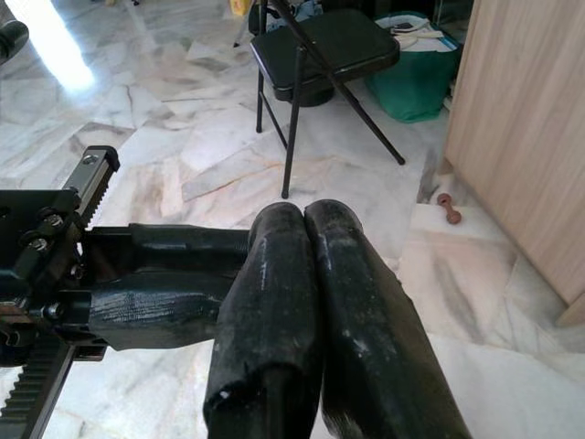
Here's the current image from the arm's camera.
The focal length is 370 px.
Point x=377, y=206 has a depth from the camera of 116.8 cm.
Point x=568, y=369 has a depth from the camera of 80.4 cm.
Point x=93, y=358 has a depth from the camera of 12.9 cm.
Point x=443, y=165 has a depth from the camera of 118.6 cm.
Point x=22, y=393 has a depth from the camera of 11.4 cm.
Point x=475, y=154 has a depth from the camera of 99.1 cm.
